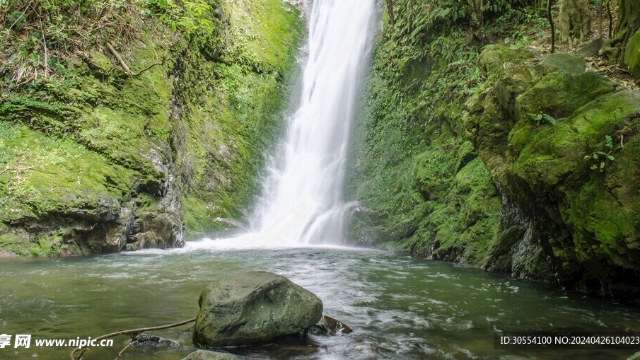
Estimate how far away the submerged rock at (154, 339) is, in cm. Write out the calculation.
Endpoints: (129, 341), (178, 341)
Physical span ≈ 37.6 cm
Span in the image = 178 - 129 = 49 px
Focal length ≈ 430 px
Distance = focal length * physical span / span in the image = 430 * 37.6 / 49 = 330.0 cm
